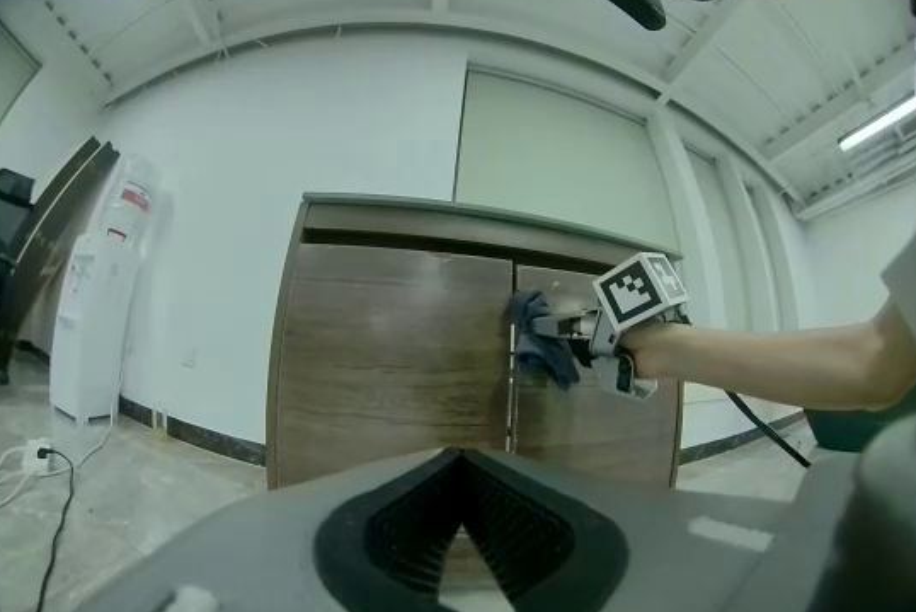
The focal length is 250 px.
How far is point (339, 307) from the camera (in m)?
0.365
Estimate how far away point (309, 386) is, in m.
0.344
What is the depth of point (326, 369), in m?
0.351
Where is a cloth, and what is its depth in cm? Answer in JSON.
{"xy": [537, 353], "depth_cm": 35.4}
